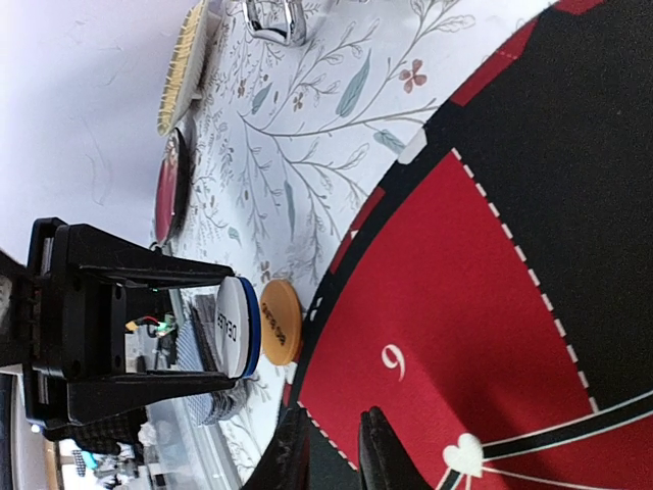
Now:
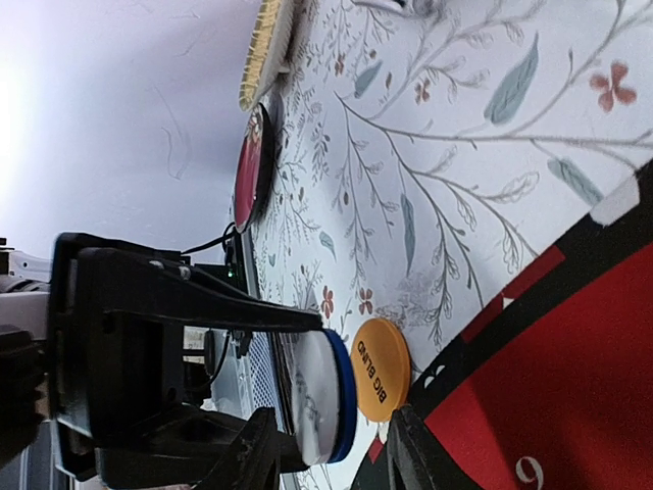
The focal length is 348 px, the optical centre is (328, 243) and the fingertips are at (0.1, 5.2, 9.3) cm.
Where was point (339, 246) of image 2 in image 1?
[243, 234]
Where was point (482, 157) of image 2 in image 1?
[334, 141]
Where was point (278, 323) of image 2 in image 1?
[204, 271]
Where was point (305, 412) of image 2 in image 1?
[227, 337]
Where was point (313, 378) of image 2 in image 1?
[230, 309]
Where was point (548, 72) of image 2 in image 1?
[375, 75]
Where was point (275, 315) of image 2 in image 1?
[202, 267]
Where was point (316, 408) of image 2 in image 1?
[234, 326]
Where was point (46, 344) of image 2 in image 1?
[22, 304]
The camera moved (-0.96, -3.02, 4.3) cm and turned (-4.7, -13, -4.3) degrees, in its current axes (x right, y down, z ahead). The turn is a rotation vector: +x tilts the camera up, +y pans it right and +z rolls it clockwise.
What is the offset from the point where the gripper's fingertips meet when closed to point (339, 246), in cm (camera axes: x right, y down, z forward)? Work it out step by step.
In image 1: (243, 234)
Lens distortion: small
With the camera's turn undone = (243, 234) rotated by (4.7, 13, 4.3) degrees = (325, 203)
Shift in y = 203 − 246 = -43 px
Pixels from centre = 203 − 243 = -40 px
Depth = (focal length × move down − pixels from centre × move ahead) ÷ shift = (348 × (-3.02) − (-40) × 4.3) ÷ (-43) = (-1050.96 − (-172)) ÷ (-43) = -878.96 ÷ (-43) = 20.4 cm
Right of the camera = (x − centre x) × depth ÷ focal length = (339 − 328) × 20.4 ÷ 348 = 0.6 cm
Down from the camera = (y − centre y) × depth ÷ focal length = (246 − 243) × 20.4 ÷ 348 = 0.2 cm
Offset = (right, down, depth) − fingertips = (0.6, 0.2, 20.4) − (0.1, 5.2, 9.3) = (0.5, -5.0, 11.1) cm
Between the fingers? no
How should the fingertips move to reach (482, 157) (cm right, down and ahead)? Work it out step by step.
In image 1: (334, 141)
Lens distortion: too large to triangulate
Depth by eye ≈ 10.8 cm
Right of the camera ≈ 5.2 cm
Down from the camera ≈ -2.9 cm
Offset = (right, down, depth) − fingertips = (5.2, -2.9, 10.8) − (0.1, 5.2, 9.3) = (5.1, -8.1, 1.5) cm
Between the fingers? no
